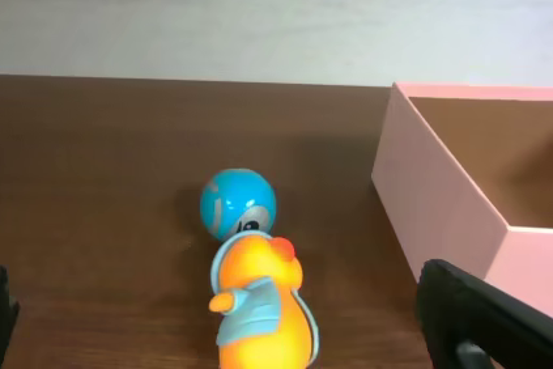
Q1. Which way must you shift to be aligned with the duck at (268,334): left or right?
A1. right

Q2. How big is the gap between the gripper tips and the blue ball at (237,196) (cm)? Leave out the unit.
A2. 22

